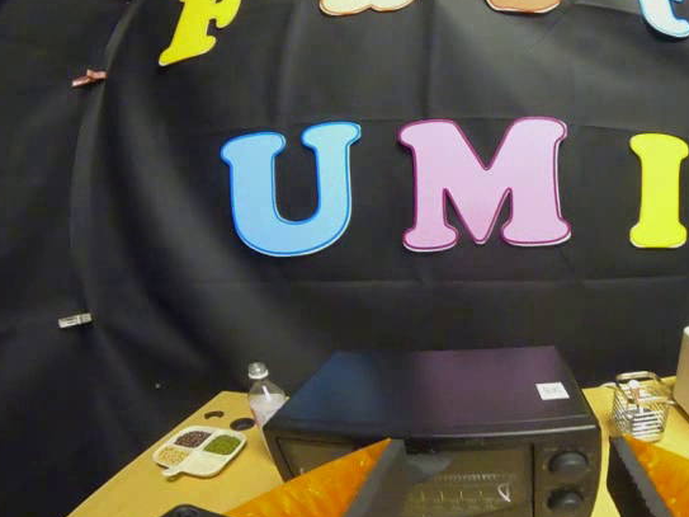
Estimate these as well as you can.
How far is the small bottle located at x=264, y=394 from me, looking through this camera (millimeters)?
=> 548 mm
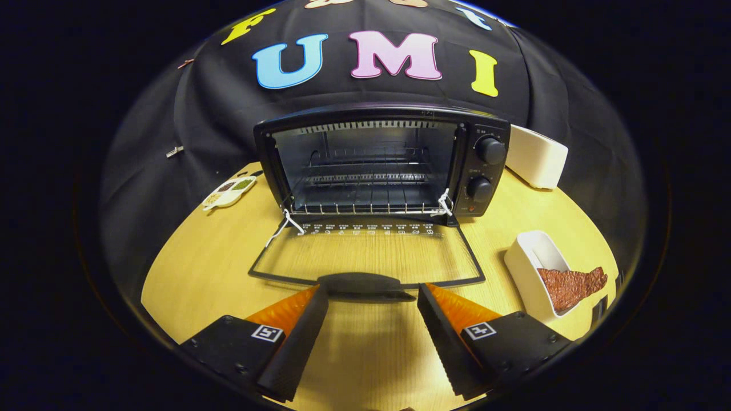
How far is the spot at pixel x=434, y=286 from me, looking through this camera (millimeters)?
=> 135 mm
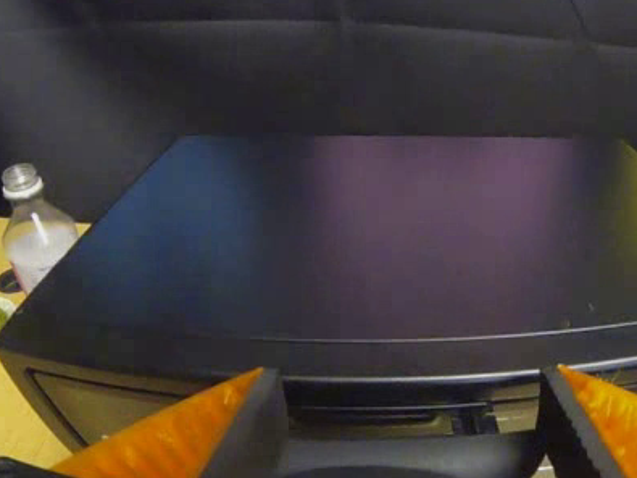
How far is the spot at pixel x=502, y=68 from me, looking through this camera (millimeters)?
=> 608 mm
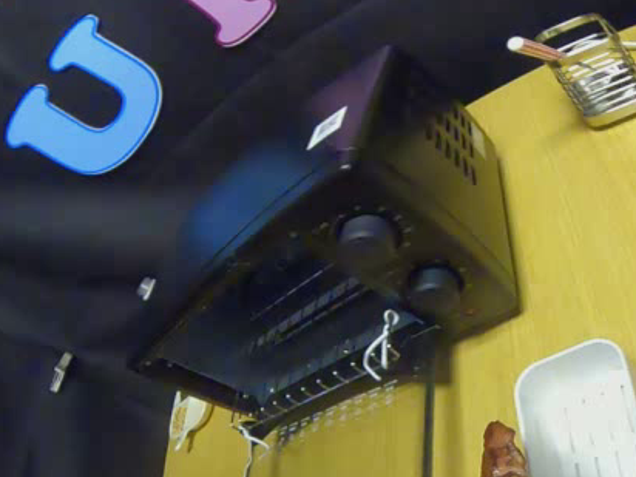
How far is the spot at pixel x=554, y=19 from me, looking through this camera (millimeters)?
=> 655 mm
